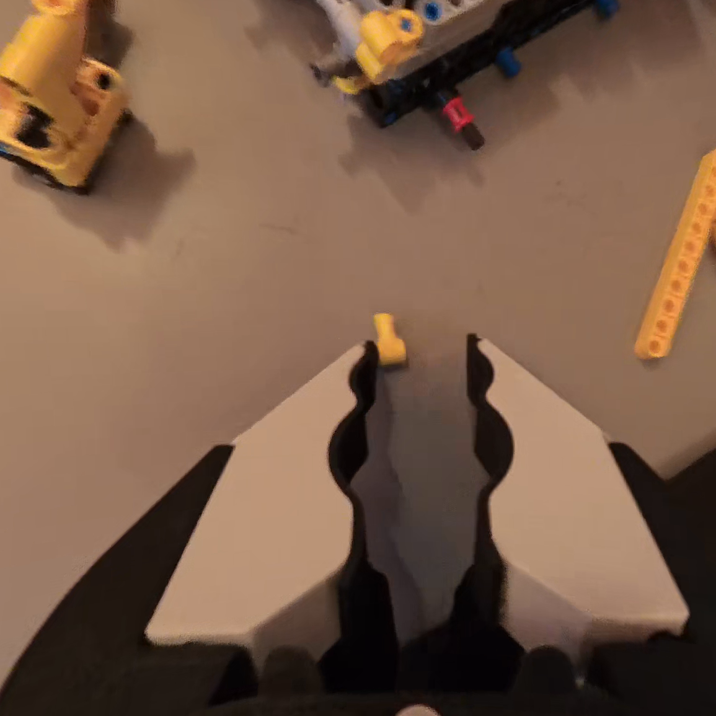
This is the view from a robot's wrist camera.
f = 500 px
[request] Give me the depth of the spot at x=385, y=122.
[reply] 16.2 cm
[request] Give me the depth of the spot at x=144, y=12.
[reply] 16.6 cm
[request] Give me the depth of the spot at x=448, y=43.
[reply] 14.1 cm
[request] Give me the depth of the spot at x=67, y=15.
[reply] 12.2 cm
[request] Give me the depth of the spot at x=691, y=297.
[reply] 17.1 cm
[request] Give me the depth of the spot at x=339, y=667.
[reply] 14.1 cm
